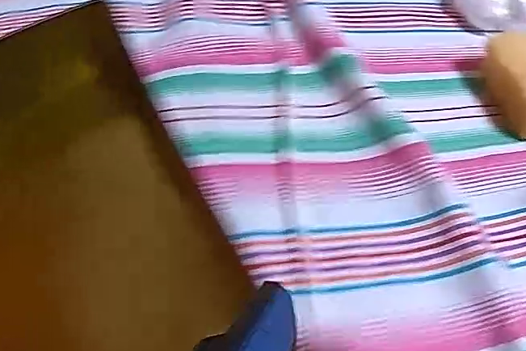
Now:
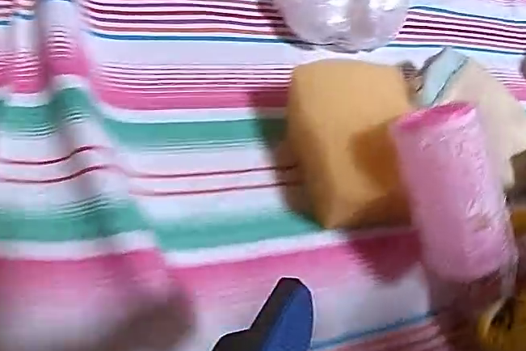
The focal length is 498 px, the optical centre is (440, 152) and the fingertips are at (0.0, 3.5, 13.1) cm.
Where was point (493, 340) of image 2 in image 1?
out of view
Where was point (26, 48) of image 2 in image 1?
[291, 37]
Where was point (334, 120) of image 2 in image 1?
[522, 64]
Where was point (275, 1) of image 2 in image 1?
[453, 4]
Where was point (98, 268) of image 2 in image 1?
[386, 160]
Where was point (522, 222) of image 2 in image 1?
out of view
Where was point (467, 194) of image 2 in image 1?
out of view
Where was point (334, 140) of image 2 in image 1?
[524, 75]
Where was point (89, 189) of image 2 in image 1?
[371, 113]
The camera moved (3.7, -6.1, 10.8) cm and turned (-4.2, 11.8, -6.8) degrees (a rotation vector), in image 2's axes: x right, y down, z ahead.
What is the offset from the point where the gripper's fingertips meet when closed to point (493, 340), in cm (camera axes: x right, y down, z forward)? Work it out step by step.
Match in image 1: out of view, so can't triangulate
Estimated depth: about 19.8 cm
Right of the camera: about 2.2 cm
Down from the camera: about 7.9 cm
From the fingertips = (right, down, depth) - fingertips = (2.2, 7.9, 19.8) - (0.0, 3.5, 13.1) = (2.2, 4.4, 6.7) cm
Would closing now pinch that exact spot? no
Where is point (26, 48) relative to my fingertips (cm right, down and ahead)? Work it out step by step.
Match in image 1: (291, 37)
Lens distortion: too large to triangulate
Estimated depth: about 15.5 cm
Right of the camera: about -17.8 cm
Down from the camera: about -4.5 cm
From the fingertips = (right, down, depth) - fingertips = (-17.8, -4.5, 15.5) - (0.0, 3.5, 13.1) = (-17.8, -8.0, 2.4) cm
Would closing now pinch that exact spot? no
